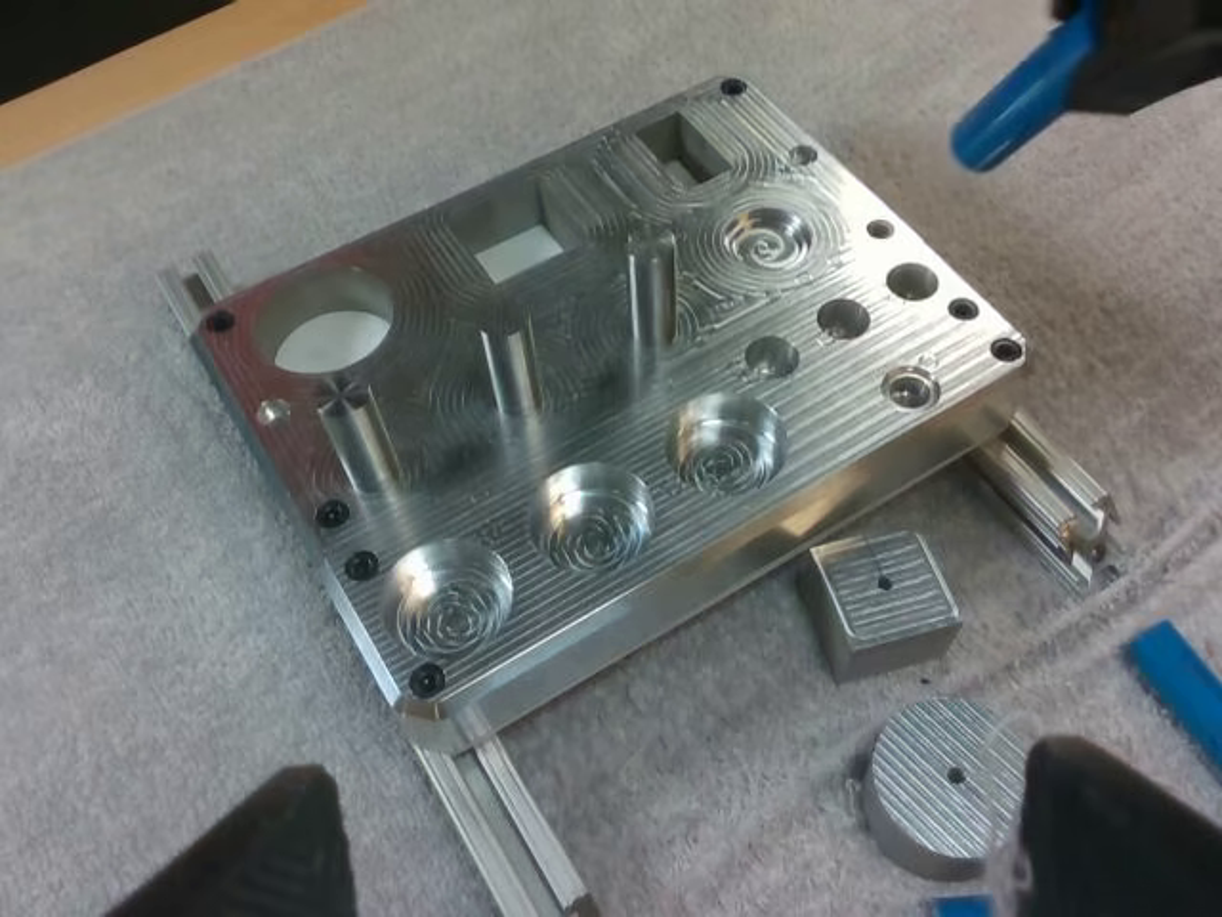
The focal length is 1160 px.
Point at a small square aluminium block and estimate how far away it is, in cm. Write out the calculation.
Position in the image: (875, 593)
Opposite edges: (862, 538), (898, 667)
Span in the image = √((898 - 862)² + (667 - 538)²) = 134 px
Actual span ≈ 4.5 cm
Depth = focal length · actual span / span in the image = 1160 · 4.5 / 134 = 39.0 cm
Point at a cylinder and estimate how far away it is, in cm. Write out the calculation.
Position in the image: (350, 419)
Opposite edges: (337, 451), (387, 431)
Span in the image = √((387 - 337)² + (451 - 431)²) = 54 px
Actual span ≈ 1.6 cm
Depth = focal length · actual span / span in the image = 1160 · 1.6 / 54 = 34.4 cm
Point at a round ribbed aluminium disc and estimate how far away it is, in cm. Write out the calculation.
Position in the image: (944, 778)
Opposite edges: (901, 867), (981, 708)
Span in the image = √((981 - 901)² + (867 - 708)²) = 178 px
Actual span ≈ 5.4 cm
Depth = focal length · actual span / span in the image = 1160 · 5.4 / 178 = 35.2 cm
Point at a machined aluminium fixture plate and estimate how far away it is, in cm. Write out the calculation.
Position in the image: (663, 352)
Opposite edges: (309, 533), (896, 216)
Span in the image = √((896 - 309)² + (533 - 216)²) = 667 px
Actual span ≈ 23.9 cm
Depth = focal length · actual span / span in the image = 1160 · 23.9 / 667 = 41.6 cm
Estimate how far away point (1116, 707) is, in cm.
39.1
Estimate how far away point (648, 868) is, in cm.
36.8
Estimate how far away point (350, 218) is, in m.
0.524
